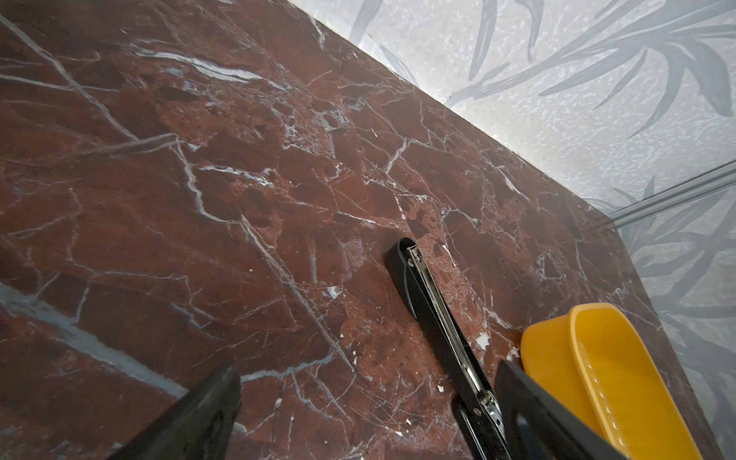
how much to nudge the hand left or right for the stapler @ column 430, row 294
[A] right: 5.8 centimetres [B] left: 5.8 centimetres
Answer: [A] right: 5.8 centimetres
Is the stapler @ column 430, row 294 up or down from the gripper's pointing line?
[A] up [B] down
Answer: [B] down
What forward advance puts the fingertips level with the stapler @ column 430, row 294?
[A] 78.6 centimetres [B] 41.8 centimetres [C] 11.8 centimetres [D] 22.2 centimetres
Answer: [C] 11.8 centimetres
